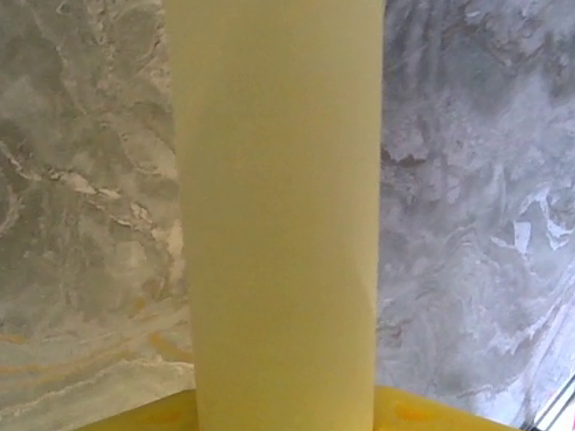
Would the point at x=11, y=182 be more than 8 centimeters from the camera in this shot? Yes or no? Yes
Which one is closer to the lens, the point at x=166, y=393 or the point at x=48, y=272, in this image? point at x=48, y=272
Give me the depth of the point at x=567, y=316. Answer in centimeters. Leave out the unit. 46.6
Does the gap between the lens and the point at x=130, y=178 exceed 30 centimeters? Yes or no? No
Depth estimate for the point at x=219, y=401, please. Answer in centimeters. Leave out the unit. 6.7
